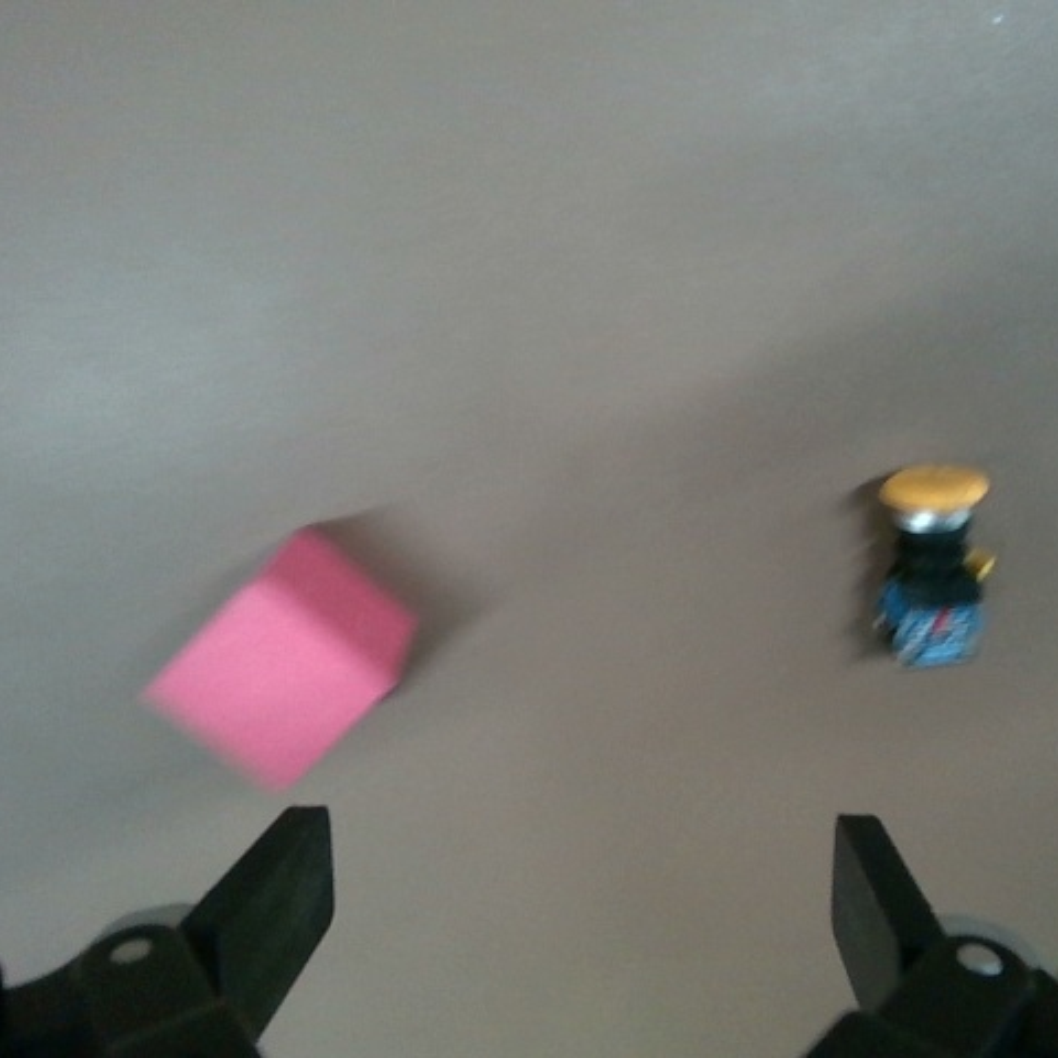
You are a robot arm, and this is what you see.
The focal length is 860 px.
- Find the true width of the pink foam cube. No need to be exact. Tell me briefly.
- About 82 mm.
